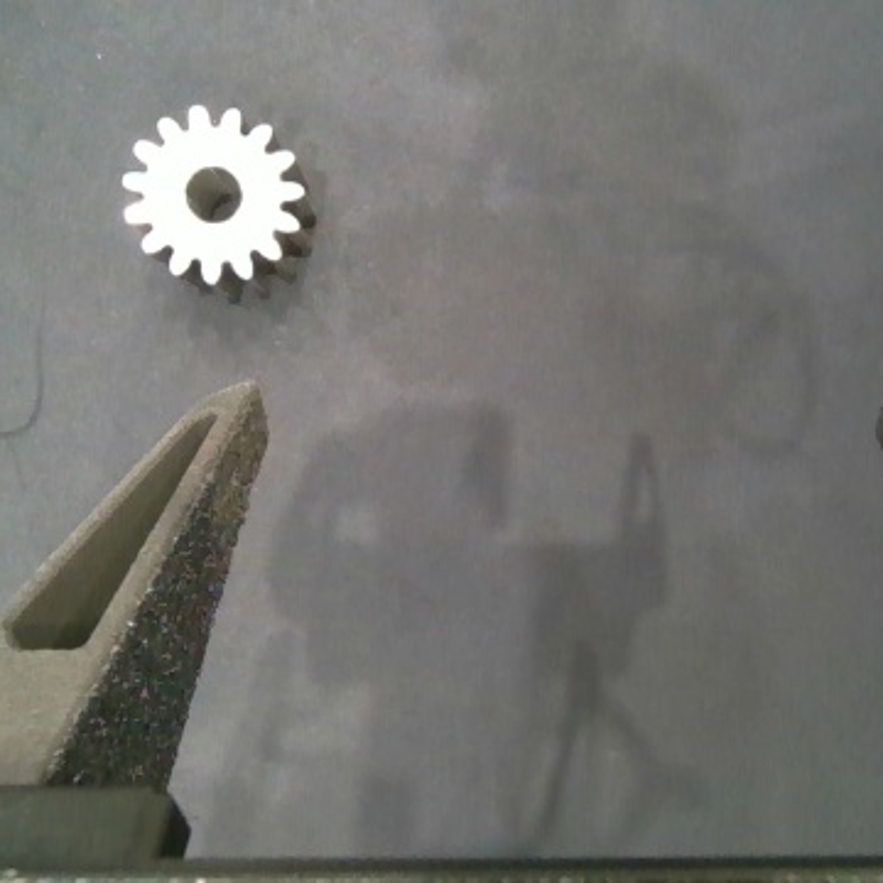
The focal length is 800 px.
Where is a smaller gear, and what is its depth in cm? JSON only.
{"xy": [224, 209], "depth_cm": 24.3}
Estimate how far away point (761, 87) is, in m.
0.272
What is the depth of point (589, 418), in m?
0.270
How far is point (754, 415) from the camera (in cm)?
27.6
